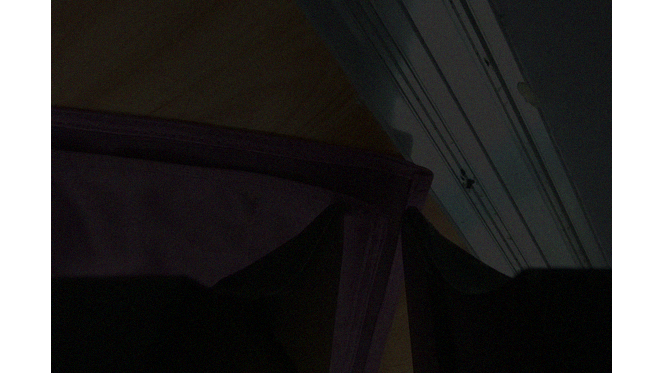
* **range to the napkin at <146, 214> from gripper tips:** 9.6cm
